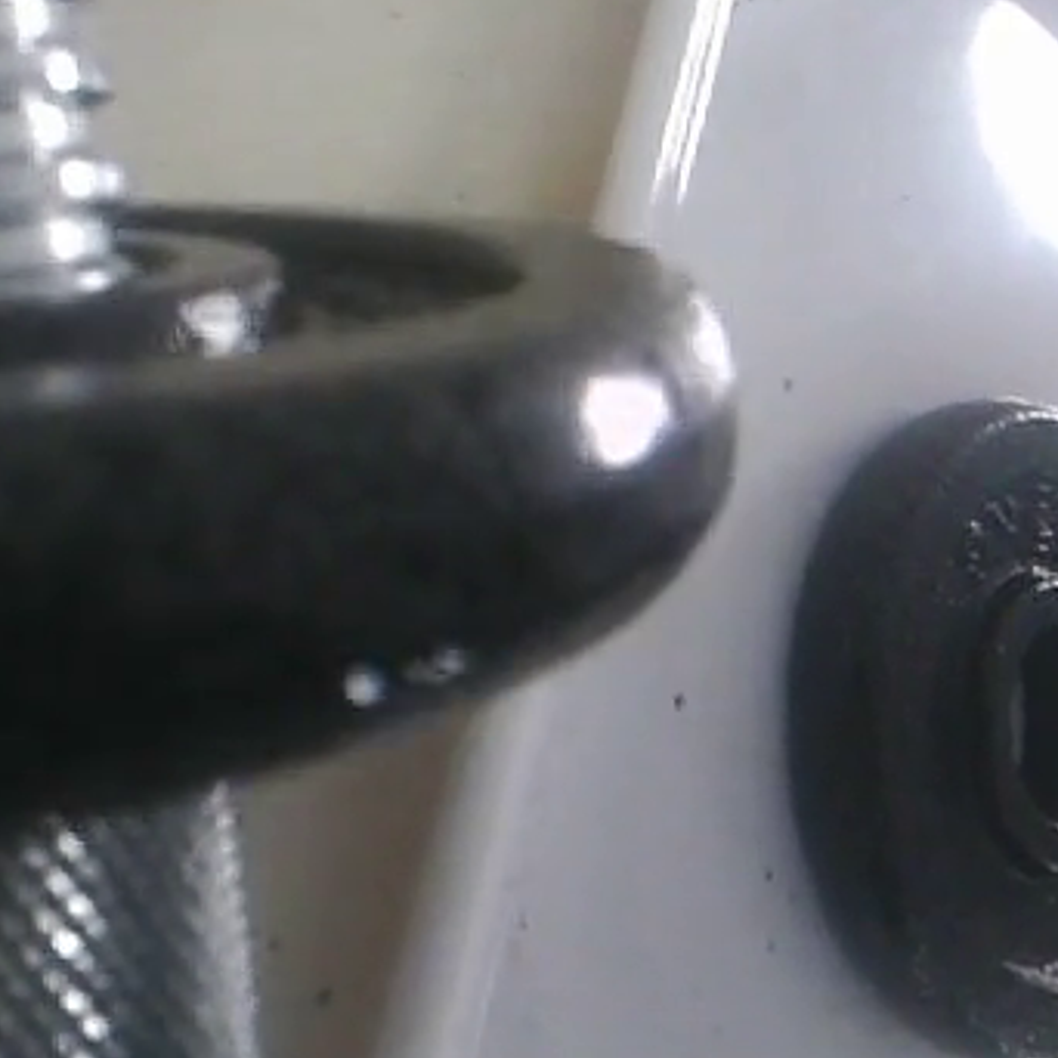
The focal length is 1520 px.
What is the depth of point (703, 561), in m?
0.199
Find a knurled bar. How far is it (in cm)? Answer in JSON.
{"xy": [35, 994], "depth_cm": 8.0}
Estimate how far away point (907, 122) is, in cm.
24.2
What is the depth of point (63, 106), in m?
0.088
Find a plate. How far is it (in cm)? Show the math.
Location: (932, 808)
Edge pixels: (946, 1043), (1002, 399)
Span in pixels = sqrt((1002 - 946)^2 + (1043 - 399)^2) = 646 px
True span: about 8.8 cm
Depth = focal length * true span / span in pixels = 1520 * 8.8 / 646 = 20.7 cm
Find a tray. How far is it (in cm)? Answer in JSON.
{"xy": [824, 125], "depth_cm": 22.9}
